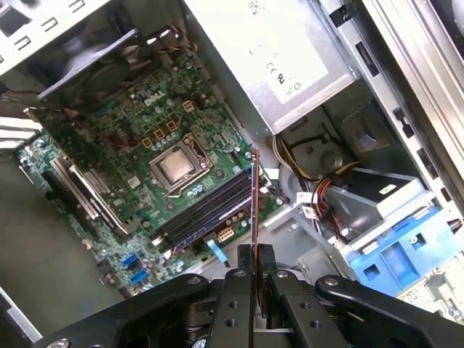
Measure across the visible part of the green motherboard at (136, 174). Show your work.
Actual span: about 24.5 cm
Opposite edges: (68, 221), (227, 113)
Span in pixels = sqrt((227 - 68)^2 + (221 - 113)^2) = 192 px
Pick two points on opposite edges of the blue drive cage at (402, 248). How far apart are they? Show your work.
Actual span: about 4.4 cm
Opposite edges: (390, 229), (421, 276)
Span in pixels = sqrt((421 - 390)^2 + (276 - 229)^2) = 56 px
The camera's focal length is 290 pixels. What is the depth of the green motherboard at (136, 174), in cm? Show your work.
Distance = focal length * actual span / span in pixels = 290 * 24.5 / 192 = 37.0 cm
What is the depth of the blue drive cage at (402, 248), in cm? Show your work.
Distance = focal length * actual span / span in pixels = 290 * 4.4 / 56 = 22.8 cm
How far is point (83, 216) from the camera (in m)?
0.359
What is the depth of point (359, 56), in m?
0.206
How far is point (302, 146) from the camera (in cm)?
37.4
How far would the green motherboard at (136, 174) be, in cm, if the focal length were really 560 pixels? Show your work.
Distance = focal length * actual span / span in pixels = 560 * 24.5 / 192 = 71.5 cm
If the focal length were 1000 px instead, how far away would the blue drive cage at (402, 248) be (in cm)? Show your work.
Distance = focal length * actual span / span in pixels = 1000 * 4.4 / 56 = 78.6 cm
